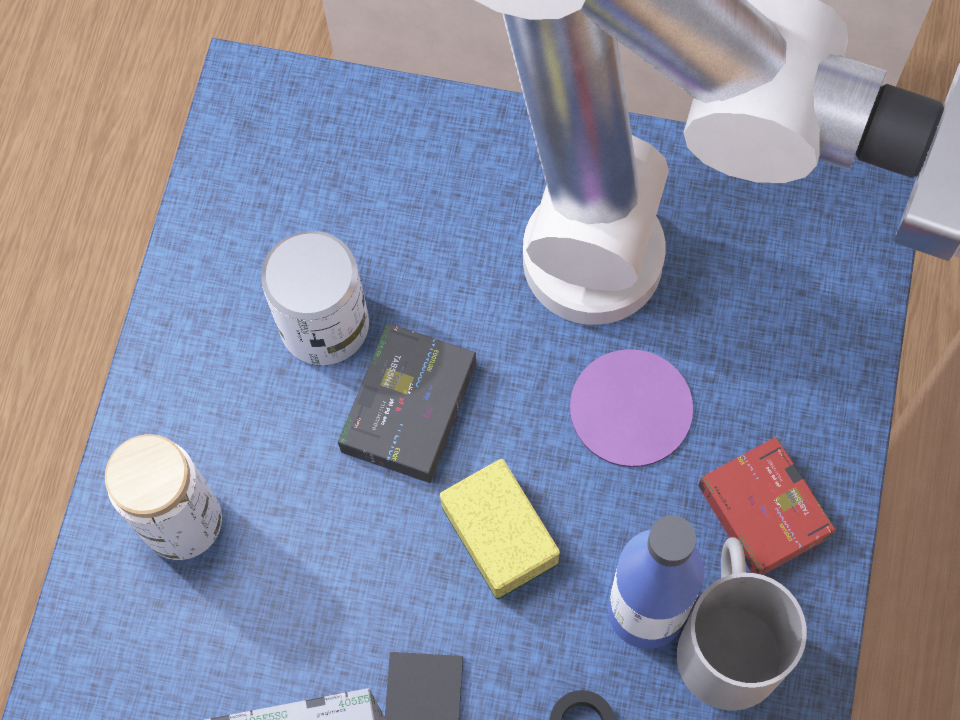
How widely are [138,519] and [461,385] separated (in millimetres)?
279

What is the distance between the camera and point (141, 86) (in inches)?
89.57

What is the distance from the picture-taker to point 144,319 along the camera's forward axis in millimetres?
1374

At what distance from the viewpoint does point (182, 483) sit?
118.0 centimetres

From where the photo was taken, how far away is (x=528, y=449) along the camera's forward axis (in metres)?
1.33

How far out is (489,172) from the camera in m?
1.41

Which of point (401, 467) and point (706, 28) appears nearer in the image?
point (706, 28)

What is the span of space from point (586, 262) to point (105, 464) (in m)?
0.42

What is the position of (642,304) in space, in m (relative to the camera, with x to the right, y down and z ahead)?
(0.133, -0.045, 1.358)

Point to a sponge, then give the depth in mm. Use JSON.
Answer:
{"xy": [499, 529], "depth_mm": 1263}

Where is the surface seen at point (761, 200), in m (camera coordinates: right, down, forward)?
(0.238, -0.135, 1.398)

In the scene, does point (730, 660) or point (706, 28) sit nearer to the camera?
point (706, 28)

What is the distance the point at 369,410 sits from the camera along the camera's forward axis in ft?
4.30

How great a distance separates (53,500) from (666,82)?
91.4cm

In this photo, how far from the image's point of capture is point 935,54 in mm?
2264

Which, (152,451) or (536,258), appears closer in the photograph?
(152,451)

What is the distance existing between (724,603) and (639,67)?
2.682ft

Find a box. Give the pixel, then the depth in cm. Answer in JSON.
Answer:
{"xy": [407, 402], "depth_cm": 131.2}

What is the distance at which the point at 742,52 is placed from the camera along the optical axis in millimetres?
1029
